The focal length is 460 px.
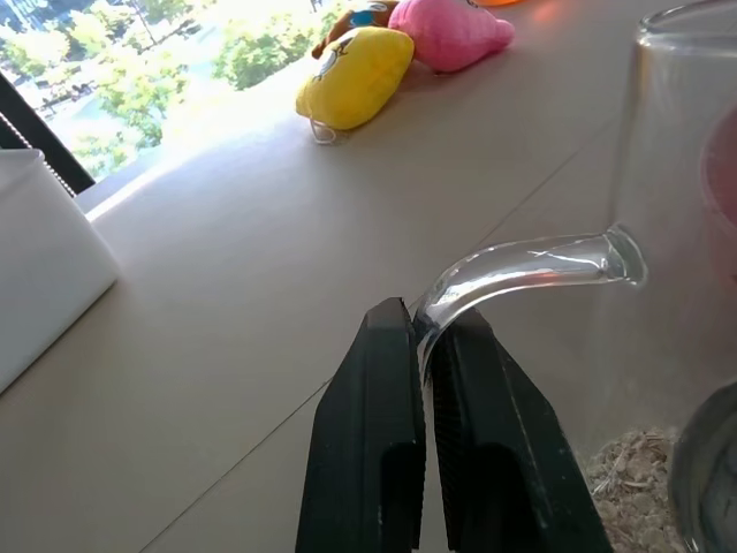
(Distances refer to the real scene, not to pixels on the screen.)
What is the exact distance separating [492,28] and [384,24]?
10.1 centimetres

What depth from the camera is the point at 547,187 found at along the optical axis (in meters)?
0.246

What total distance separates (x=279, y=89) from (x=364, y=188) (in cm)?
27.1

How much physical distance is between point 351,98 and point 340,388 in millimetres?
332

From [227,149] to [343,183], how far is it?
0.173 metres

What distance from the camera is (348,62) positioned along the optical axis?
35.2 cm

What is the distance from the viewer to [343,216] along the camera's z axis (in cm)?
28.9

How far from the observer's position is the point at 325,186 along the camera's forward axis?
0.323 meters

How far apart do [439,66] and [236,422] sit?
335 millimetres

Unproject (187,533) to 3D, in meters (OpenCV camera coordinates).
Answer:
(-0.071, 0.098, 0.167)

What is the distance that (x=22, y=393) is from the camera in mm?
257

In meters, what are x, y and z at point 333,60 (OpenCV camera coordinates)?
(-0.033, -0.172, 0.354)

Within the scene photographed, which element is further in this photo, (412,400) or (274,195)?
(274,195)

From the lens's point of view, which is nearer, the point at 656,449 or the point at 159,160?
the point at 656,449

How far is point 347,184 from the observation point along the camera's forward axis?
315 mm

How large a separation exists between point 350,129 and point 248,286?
0.178 meters

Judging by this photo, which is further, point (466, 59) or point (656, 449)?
point (466, 59)

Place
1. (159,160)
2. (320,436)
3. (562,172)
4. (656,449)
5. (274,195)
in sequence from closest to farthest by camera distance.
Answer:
1. (320,436)
2. (656,449)
3. (562,172)
4. (274,195)
5. (159,160)

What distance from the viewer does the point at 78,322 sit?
294 mm

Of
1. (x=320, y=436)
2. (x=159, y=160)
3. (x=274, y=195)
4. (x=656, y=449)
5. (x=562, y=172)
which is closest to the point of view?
(x=320, y=436)

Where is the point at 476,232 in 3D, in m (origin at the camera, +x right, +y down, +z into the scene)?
(0.053, -0.023, 0.235)

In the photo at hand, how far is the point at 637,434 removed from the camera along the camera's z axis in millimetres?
137

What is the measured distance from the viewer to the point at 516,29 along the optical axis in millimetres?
422
